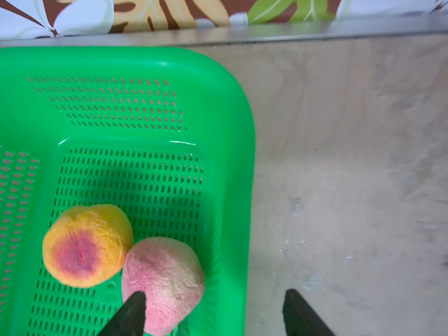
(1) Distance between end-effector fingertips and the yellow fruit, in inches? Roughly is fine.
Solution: 6 inches
